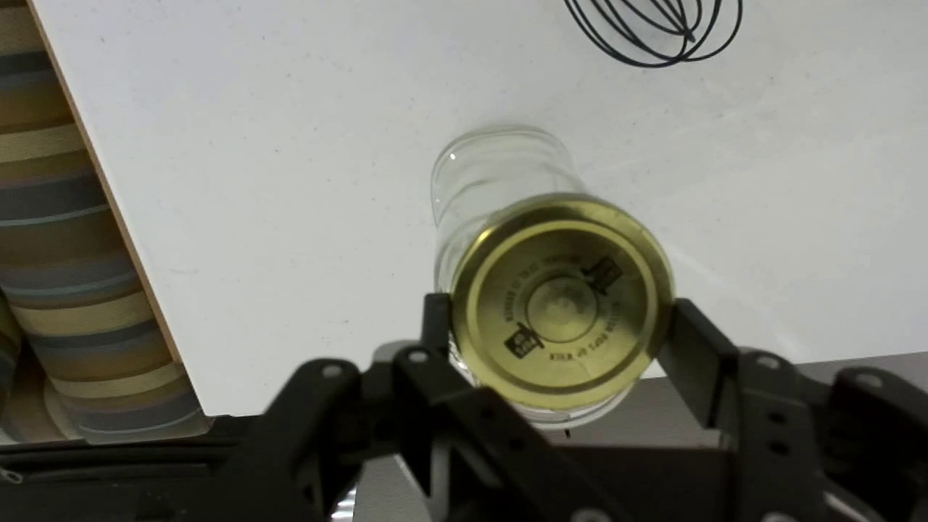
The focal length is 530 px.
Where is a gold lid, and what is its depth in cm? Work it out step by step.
Pixel: (536, 254)
Endpoints: (469, 247), (653, 358)
Apparent size = √((653 − 469)² + (358 − 247)²) = 215 px
Physical size ≈ 6.2 cm
Distance from the camera = focal length × physical size ÷ apparent size = 530 × 6.2 ÷ 215 = 15.3 cm
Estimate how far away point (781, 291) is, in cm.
38.6
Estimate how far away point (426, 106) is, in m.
0.305
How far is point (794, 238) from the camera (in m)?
0.365
